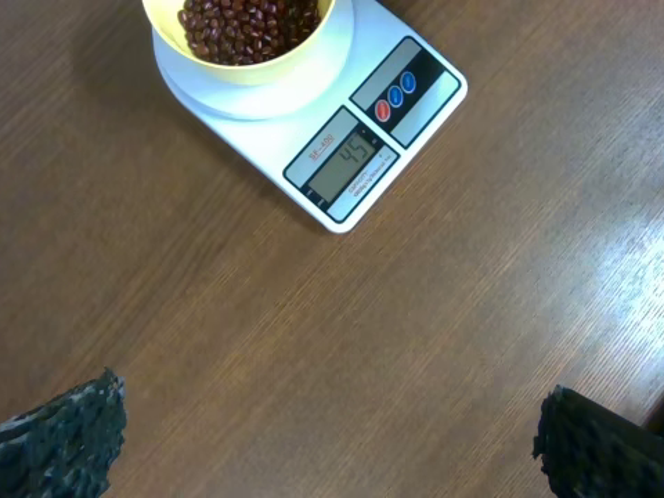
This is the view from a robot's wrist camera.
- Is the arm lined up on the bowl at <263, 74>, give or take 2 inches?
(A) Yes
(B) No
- B
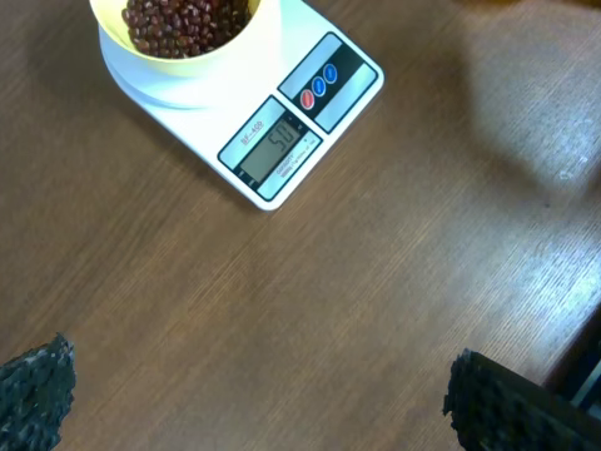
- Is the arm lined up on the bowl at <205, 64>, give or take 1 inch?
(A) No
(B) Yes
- A
